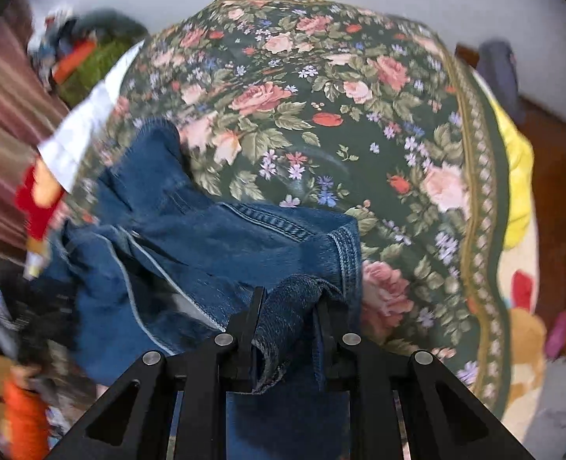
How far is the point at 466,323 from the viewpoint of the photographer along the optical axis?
13.1 centimetres

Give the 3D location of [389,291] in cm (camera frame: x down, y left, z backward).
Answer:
(4.4, -7.6, -15.7)

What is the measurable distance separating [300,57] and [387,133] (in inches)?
8.23

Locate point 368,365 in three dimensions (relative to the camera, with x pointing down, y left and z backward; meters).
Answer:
(0.043, -0.027, -0.065)

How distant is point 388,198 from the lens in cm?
18.6

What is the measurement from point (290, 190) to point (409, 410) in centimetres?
16.2

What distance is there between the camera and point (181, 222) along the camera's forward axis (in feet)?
0.618

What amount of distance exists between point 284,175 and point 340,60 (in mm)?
185

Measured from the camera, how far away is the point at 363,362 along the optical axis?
66 millimetres

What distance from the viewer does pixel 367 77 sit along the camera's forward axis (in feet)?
0.753

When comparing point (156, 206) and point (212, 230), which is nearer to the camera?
point (212, 230)

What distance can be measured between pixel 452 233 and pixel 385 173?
85 millimetres

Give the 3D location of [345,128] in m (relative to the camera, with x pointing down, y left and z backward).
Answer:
(-0.094, -0.058, -0.202)

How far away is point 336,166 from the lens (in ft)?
0.613

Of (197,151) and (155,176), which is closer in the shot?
(155,176)

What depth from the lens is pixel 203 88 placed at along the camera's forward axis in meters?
0.360

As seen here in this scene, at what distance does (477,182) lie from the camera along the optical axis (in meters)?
0.185

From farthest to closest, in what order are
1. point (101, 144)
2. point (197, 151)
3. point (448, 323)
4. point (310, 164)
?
1. point (101, 144)
2. point (197, 151)
3. point (310, 164)
4. point (448, 323)

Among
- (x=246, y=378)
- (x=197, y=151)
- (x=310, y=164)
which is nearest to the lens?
(x=246, y=378)

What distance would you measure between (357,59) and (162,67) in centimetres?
39.5

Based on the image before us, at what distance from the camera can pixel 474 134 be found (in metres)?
0.198

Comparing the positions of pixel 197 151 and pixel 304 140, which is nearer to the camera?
pixel 304 140

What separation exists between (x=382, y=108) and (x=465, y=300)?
20.7 centimetres
